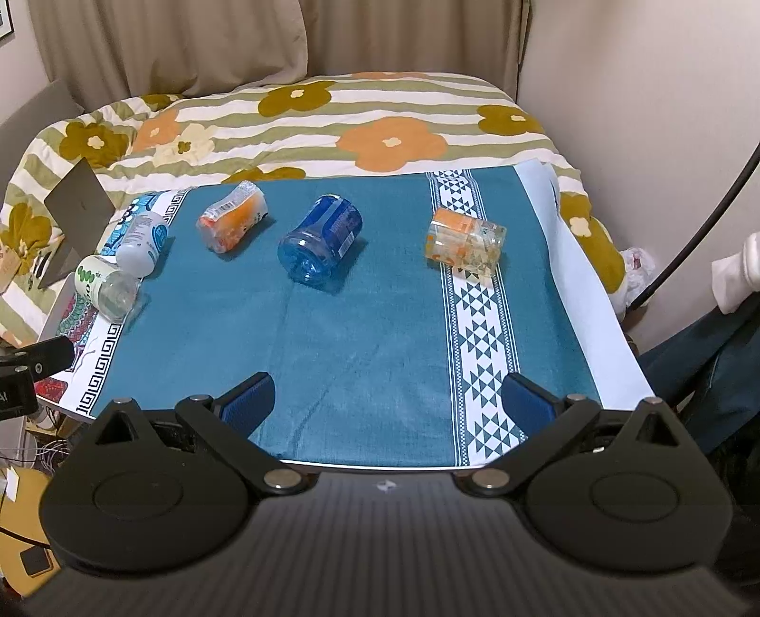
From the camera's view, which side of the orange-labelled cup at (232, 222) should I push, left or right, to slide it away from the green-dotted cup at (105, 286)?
left
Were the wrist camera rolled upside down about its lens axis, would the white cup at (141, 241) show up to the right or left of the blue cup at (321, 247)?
right
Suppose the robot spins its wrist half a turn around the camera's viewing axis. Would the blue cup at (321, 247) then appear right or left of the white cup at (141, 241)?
left
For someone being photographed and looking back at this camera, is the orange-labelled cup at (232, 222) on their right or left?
right
